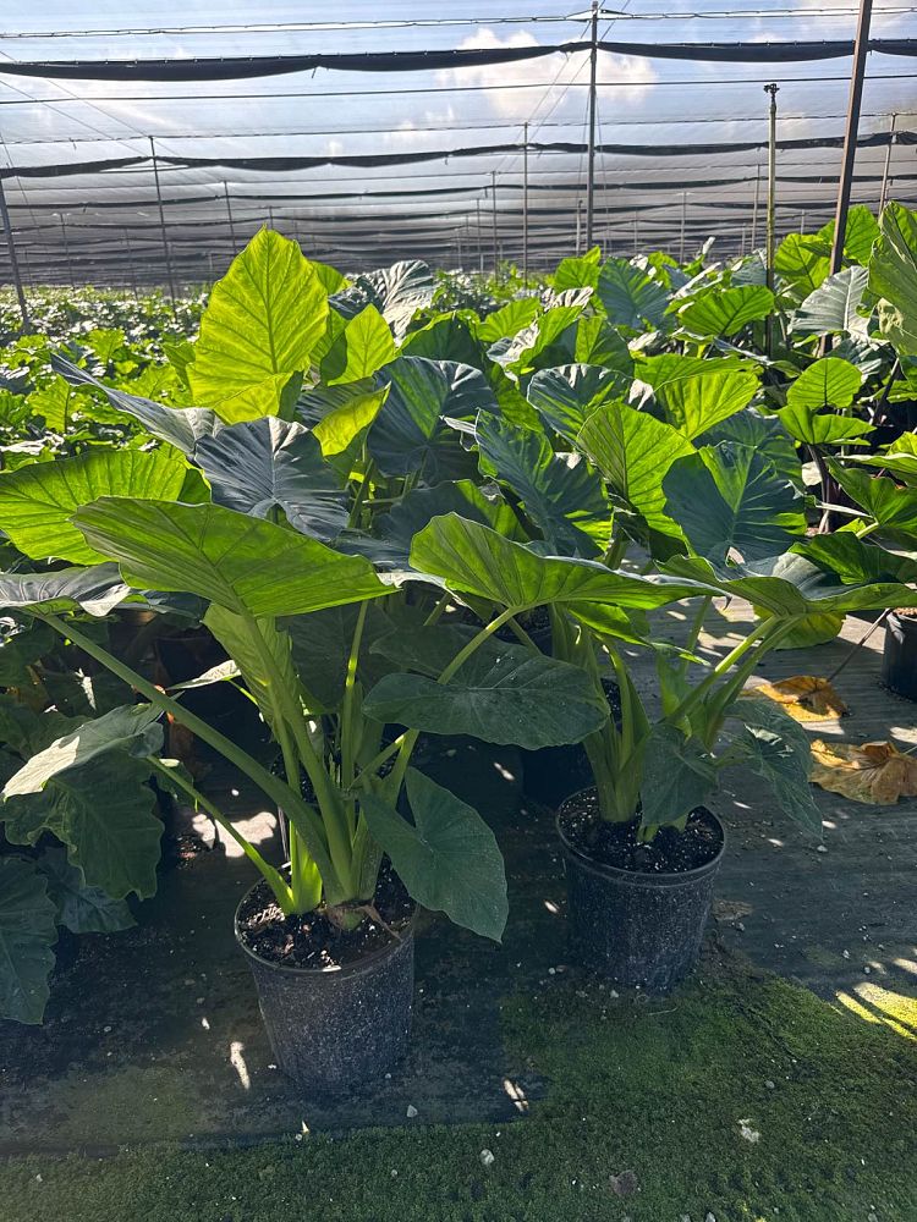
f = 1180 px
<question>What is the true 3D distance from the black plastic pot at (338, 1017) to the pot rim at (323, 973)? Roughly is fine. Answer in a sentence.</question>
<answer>That's roughly 0.1 m.</answer>
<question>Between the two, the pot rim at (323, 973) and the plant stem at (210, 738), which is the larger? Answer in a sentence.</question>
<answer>It's the plant stem.</answer>
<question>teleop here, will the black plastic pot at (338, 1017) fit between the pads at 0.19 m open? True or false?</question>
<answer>false</answer>
